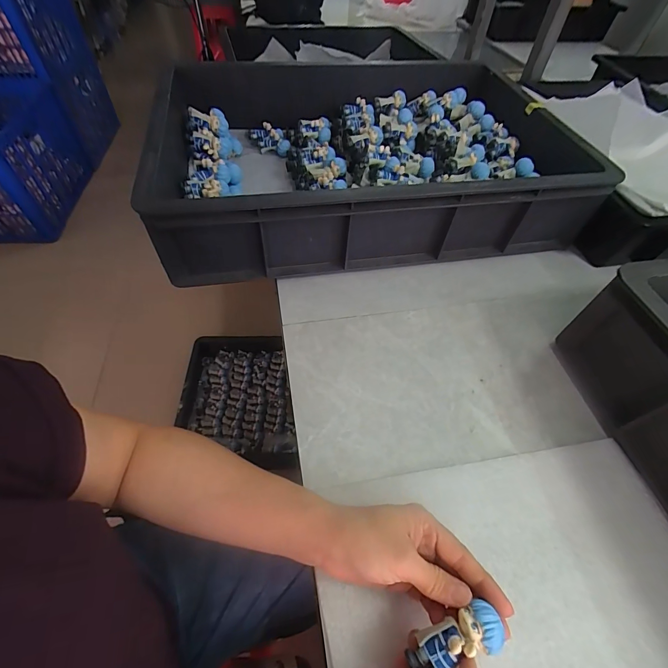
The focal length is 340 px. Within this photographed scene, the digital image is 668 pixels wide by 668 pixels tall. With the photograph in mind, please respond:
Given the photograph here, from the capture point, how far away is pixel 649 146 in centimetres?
64.4

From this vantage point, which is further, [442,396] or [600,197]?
[600,197]

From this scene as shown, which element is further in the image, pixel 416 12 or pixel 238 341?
pixel 416 12

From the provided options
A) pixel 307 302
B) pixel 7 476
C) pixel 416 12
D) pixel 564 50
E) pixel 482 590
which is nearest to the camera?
pixel 7 476

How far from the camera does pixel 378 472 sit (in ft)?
1.07

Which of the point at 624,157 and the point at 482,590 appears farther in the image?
the point at 624,157

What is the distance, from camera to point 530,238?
1.671ft

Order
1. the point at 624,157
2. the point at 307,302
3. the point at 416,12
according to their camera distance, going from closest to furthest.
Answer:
the point at 307,302
the point at 624,157
the point at 416,12

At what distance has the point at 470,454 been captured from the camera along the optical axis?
0.34 metres

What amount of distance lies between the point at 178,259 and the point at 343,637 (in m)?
0.40

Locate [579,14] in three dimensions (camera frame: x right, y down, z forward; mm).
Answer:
(937, -1218, 1310)

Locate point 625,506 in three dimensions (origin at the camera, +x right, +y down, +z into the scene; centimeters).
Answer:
(26.4, 15.7, 31.2)

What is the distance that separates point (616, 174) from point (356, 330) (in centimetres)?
39.5

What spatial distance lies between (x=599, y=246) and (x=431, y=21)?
4.635ft

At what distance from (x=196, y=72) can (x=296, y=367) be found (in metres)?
0.62

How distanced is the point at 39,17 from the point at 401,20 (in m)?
1.67

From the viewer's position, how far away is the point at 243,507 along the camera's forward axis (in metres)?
0.27

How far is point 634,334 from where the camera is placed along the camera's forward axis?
1.106 ft

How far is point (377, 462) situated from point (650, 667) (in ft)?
0.79

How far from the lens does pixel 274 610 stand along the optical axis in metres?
0.42

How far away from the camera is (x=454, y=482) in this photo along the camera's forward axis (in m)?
0.32

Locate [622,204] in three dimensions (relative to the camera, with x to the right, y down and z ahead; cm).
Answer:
(38.0, -17.0, 45.3)

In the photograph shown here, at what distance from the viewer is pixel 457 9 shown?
135.5 centimetres
